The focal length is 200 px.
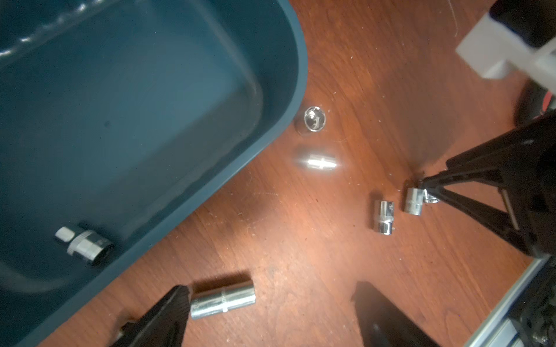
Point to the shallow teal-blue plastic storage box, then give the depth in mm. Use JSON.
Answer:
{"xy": [301, 65], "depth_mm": 108}

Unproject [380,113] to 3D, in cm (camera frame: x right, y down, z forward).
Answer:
(10.2, -5.5, 19.8)

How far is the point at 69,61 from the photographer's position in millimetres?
136

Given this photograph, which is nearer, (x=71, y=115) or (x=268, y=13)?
(x=268, y=13)

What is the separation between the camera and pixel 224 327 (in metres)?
0.16

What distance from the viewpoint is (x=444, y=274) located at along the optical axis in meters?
0.22

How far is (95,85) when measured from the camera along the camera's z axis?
13.9cm

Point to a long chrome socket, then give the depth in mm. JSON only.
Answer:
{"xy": [222, 298], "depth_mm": 146}

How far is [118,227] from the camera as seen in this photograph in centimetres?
13.9

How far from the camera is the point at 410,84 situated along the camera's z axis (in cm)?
20.7

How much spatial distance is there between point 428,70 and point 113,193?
310mm

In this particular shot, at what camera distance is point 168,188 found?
0.15m

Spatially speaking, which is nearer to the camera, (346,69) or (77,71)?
(77,71)

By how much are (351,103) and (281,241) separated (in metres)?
0.14

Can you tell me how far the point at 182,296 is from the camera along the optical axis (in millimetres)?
86

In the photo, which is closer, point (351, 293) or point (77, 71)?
point (77, 71)

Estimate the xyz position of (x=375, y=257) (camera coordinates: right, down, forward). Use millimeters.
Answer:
(96, 79, 195)

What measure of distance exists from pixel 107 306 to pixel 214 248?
83mm

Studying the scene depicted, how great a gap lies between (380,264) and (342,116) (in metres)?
0.14
